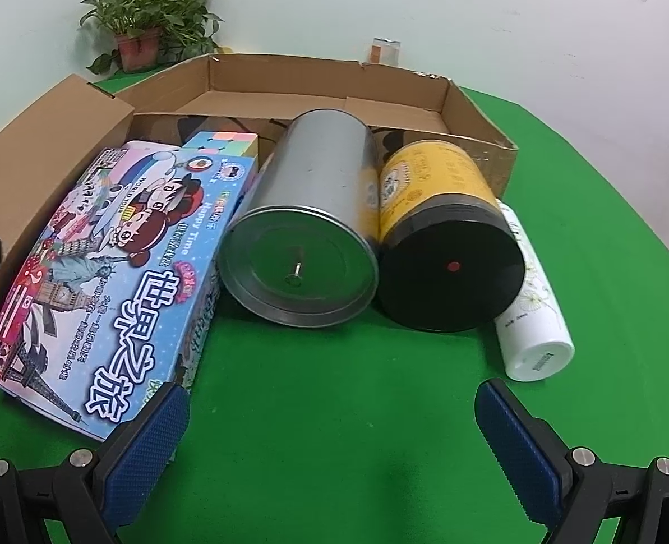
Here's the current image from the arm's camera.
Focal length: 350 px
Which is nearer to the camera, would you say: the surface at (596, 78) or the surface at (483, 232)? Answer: I'd say the surface at (483, 232).
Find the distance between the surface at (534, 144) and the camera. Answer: Approximately 42.5 centimeters.
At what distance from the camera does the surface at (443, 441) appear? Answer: Its depth is about 15.0 centimeters.
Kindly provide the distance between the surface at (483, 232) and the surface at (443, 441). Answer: Approximately 10.3 centimeters.
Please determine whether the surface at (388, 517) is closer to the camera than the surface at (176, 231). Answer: yes
